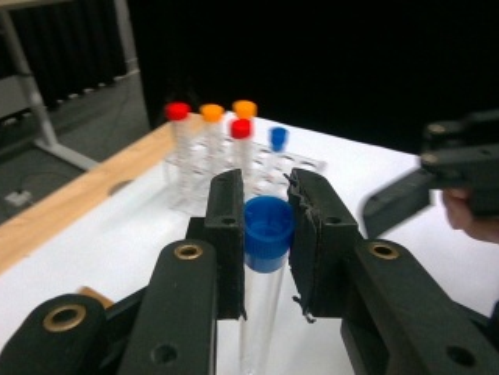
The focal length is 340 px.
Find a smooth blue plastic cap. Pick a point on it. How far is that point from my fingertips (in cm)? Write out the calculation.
Where the fingertips would meet: at (262, 210), depth ≈ 11.4 cm
Smooth blue plastic cap: at (268, 216), depth ≈ 9.2 cm
Ahead = object depth - fingertip depth = 9.2 - 11.4 = -2.2 cm
Right of the fingertips ≈ 0.0 cm
Down from the fingertips ≈ 0.0 cm
Straight-line distance = √(ahead² + right² + down²) = √((-2.2)² + 0.0² + 0.0²) = 2.2 cm
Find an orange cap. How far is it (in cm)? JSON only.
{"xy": [212, 111], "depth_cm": 33.7}
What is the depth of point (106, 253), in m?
0.349
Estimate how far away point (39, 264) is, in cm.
33.9
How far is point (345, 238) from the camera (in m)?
0.072
